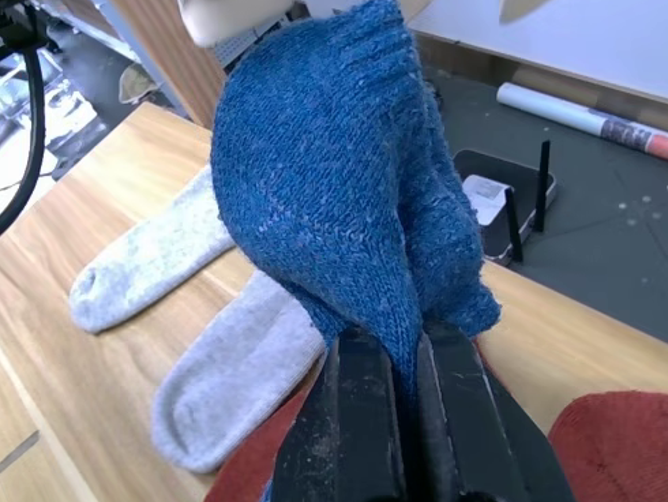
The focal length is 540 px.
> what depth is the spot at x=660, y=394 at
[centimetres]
21.8 cm
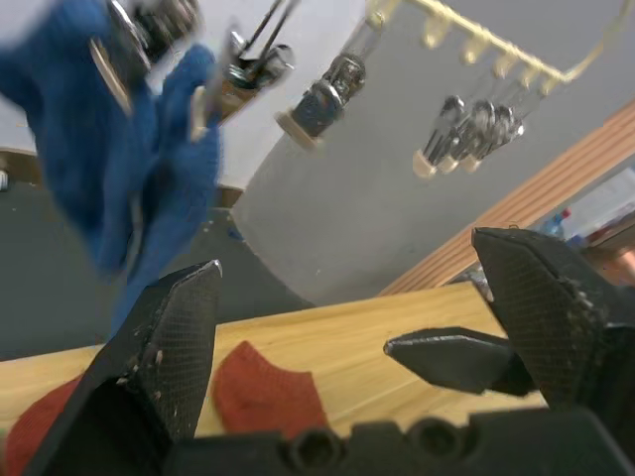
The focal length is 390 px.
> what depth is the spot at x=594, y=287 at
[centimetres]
6.7 cm
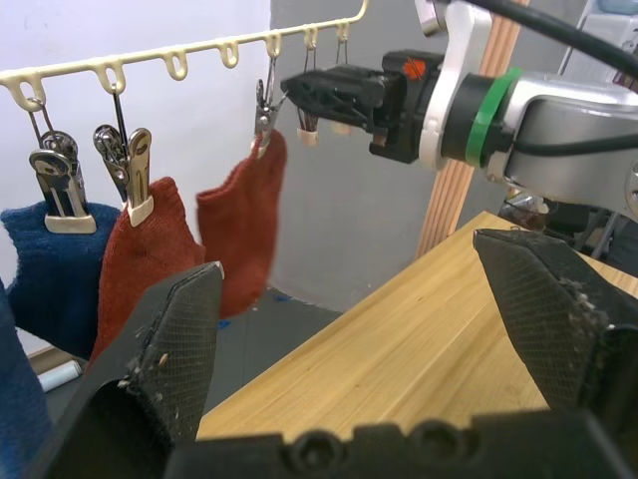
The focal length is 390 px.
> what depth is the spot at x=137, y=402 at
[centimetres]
6.3 cm
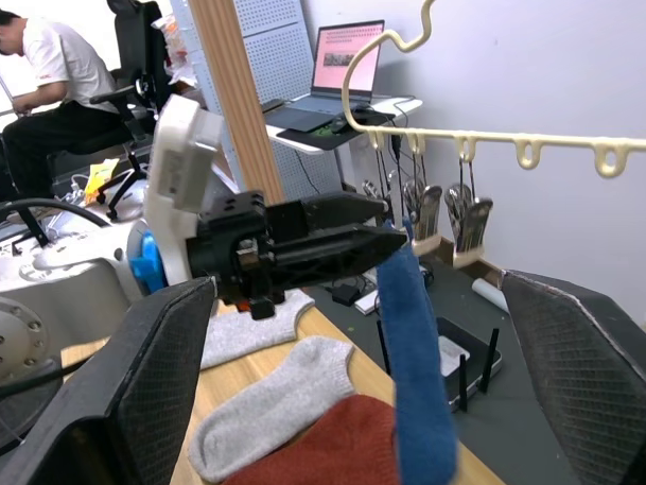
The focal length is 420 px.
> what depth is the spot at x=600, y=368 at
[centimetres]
6.9 cm
